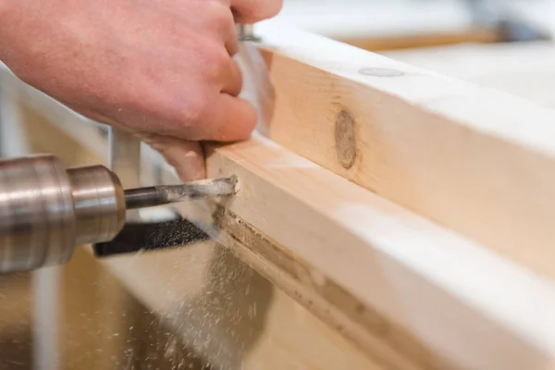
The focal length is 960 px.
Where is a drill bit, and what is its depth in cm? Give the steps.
Location: (179, 192)
Opposite edges: (125, 200), (236, 184)
Size in the image = sqrt((236 - 125)^2 + (200 - 184)^2) = 112 px
True size ≈ 5.2 cm
Distance = focal length * true size / size in the image = 960 * 5.2 / 112 = 44.6 cm
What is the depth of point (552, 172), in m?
0.345
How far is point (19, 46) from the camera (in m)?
0.429
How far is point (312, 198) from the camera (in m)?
0.404
